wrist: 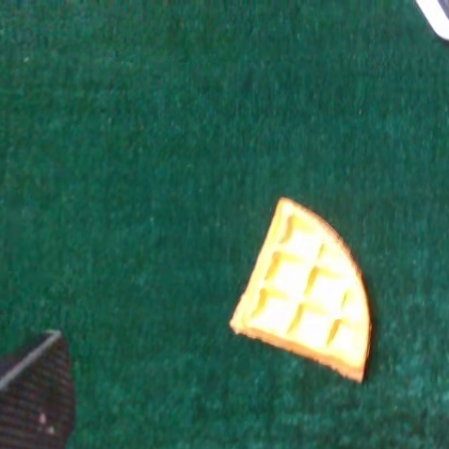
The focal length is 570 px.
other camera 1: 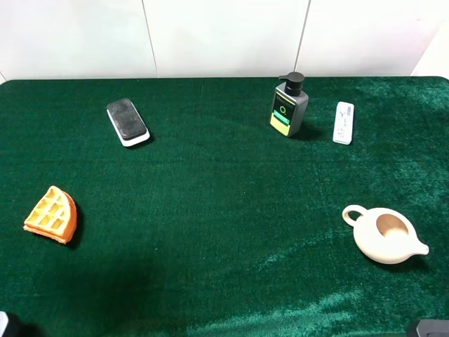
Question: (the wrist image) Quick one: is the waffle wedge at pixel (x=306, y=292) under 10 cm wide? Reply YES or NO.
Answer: YES.

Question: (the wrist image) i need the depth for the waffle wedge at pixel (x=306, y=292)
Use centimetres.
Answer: Around 33.5 cm.

